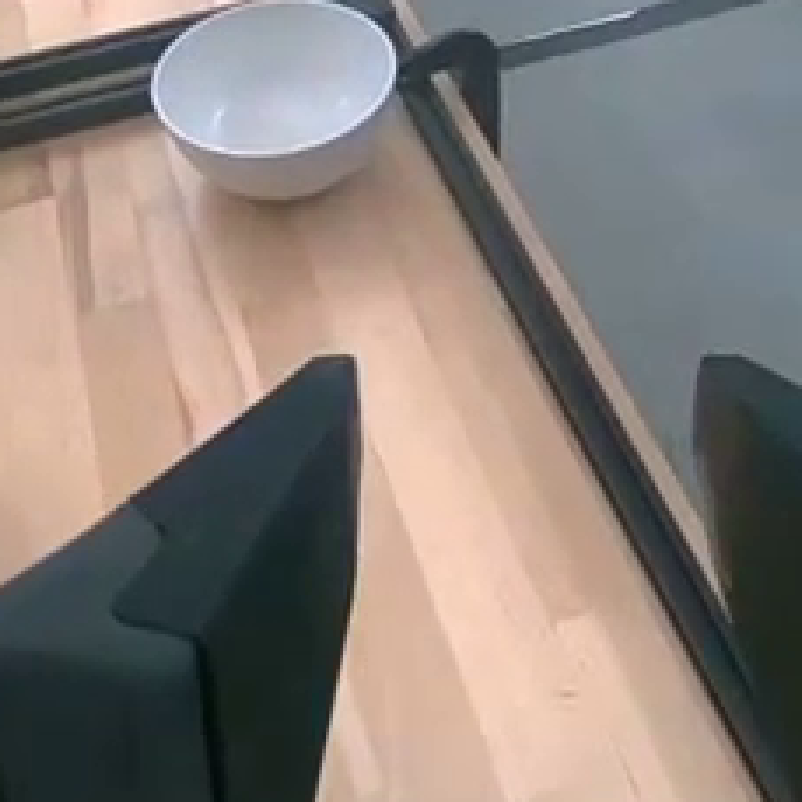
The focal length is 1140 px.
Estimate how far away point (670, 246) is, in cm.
189.9
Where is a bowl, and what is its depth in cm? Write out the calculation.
Location: (271, 82)
Edge pixels: (152, 98), (390, 98)
Size in pixels = 390 − 152 = 238 px
Actual size ≈ 14.7 cm
Distance from the camera = focal length × actual size ÷ size in pixels = 1140 × 14.7 ÷ 238 = 70.4 cm
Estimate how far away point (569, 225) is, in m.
1.94
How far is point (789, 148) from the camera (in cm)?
205.2
